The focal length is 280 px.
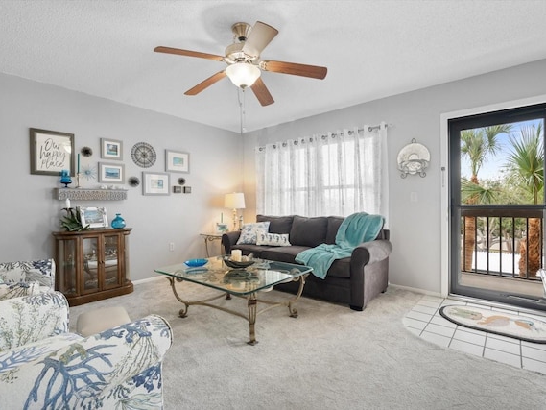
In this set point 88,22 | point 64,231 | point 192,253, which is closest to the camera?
point 88,22

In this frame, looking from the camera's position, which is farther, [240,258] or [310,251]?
[310,251]

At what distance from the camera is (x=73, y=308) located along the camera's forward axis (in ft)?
10.2

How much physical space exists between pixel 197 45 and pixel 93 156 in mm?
2174

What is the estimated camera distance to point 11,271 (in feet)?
6.76

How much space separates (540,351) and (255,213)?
4.08 metres

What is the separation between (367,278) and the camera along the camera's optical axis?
2982 millimetres

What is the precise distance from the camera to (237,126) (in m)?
5.15

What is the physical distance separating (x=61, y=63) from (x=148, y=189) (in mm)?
1823

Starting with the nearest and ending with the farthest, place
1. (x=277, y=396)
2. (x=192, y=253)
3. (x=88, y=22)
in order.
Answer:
(x=277, y=396)
(x=88, y=22)
(x=192, y=253)

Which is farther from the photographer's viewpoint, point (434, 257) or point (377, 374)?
point (434, 257)

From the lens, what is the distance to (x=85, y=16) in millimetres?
2118

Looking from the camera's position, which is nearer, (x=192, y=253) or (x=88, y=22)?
(x=88, y=22)

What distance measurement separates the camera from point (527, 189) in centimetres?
304

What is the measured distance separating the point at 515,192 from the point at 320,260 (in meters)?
2.30

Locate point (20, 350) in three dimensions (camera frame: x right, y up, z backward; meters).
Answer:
(-0.95, -0.55, -1.06)

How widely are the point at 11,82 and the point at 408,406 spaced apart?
457cm

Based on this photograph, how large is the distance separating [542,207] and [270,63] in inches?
121

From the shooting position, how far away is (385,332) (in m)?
2.42

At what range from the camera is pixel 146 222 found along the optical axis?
4.16 metres

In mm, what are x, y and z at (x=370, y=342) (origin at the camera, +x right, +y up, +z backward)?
(783, -1099, -2256)

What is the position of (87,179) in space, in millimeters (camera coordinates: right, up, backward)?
(-2375, 331, -3623)

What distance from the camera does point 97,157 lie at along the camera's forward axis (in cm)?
372
